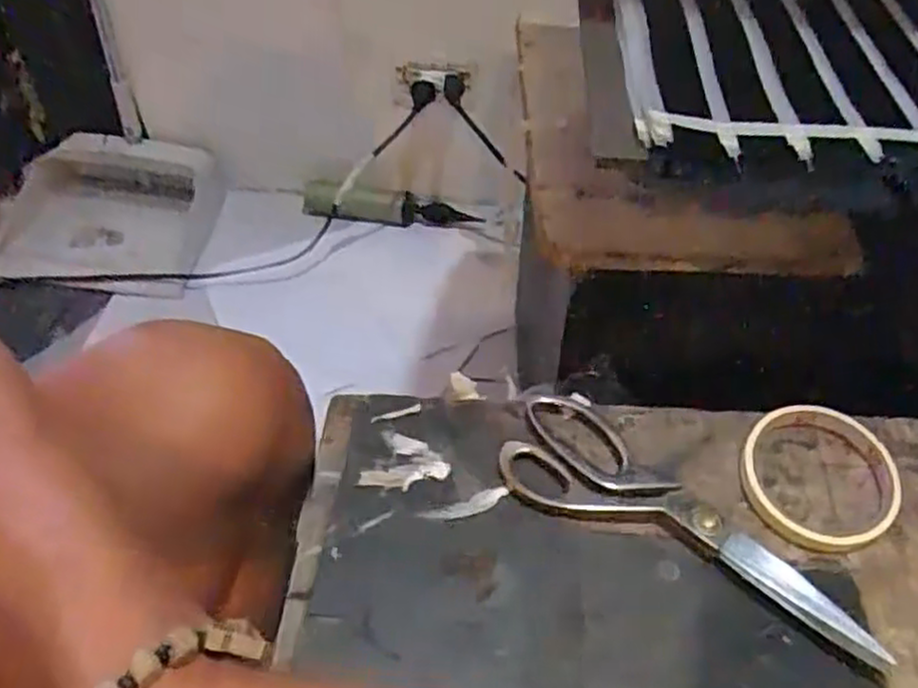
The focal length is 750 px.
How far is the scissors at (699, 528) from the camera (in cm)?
42.4
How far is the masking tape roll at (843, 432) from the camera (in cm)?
43.8
